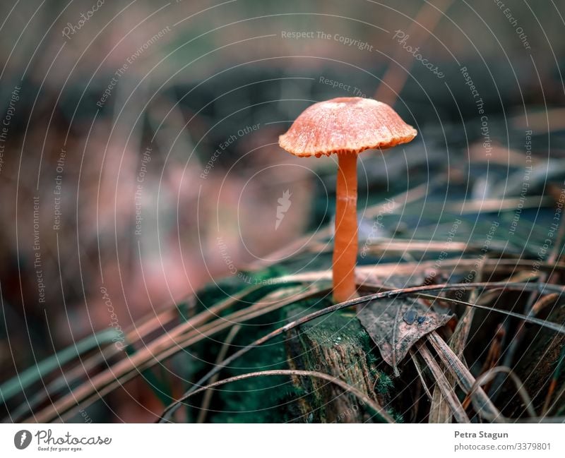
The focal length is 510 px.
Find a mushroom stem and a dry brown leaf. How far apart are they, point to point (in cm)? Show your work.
Mushroom stem: pixel (345, 229), depth ≈ 10.2 cm
Dry brown leaf: pixel (398, 325), depth ≈ 9.4 cm
Difference across the image ≈ 2.0 cm
Depth difference = 10.2 − 9.4 = 0.8 cm
Total distance = √(difference across the image² + depth difference²) = √(2.0² + 0.8²) = 2.2 cm
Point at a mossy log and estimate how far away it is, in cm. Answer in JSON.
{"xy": [340, 363], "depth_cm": 9.3}
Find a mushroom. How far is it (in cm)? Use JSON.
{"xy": [346, 142], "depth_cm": 8.7}
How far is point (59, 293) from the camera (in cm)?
14.3
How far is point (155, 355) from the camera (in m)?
0.114
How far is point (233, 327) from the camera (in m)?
0.111
